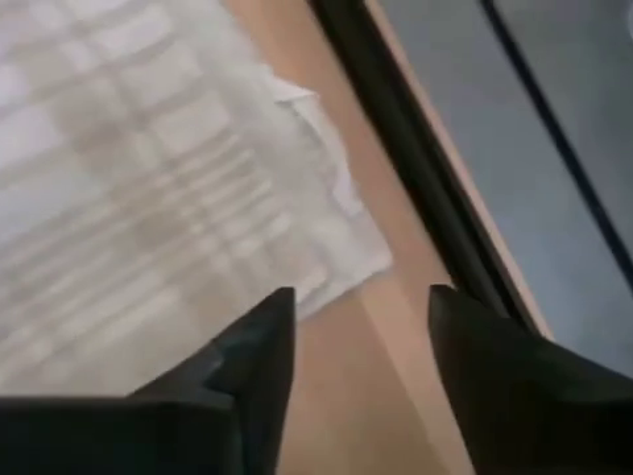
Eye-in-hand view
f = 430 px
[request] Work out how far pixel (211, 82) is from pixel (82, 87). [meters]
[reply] 0.057m.
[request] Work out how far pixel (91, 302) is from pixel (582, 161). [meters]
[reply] 1.603m.
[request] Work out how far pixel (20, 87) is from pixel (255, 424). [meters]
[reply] 0.188m.
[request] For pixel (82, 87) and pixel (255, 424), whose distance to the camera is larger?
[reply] Pixel (82, 87).
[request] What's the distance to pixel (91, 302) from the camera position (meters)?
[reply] 0.172m.
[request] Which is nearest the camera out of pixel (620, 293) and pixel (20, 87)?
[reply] Pixel (20, 87).
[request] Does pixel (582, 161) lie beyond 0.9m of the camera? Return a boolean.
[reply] True
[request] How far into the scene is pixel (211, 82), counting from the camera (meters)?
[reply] 0.211m.
